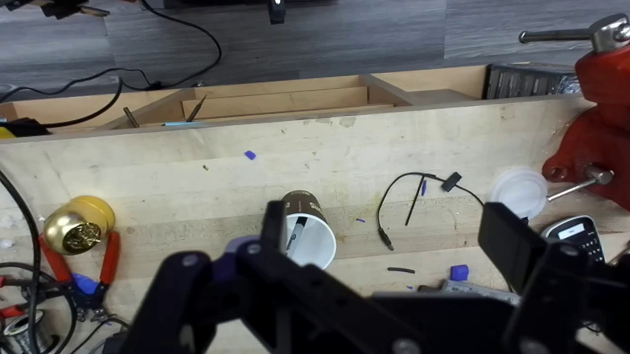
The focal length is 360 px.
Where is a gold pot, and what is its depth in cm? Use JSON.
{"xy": [77, 225], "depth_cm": 46.3}
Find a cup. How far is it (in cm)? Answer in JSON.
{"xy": [311, 244], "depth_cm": 49.7}
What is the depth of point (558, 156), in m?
0.532
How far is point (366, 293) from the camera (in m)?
0.605
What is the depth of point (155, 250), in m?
0.551
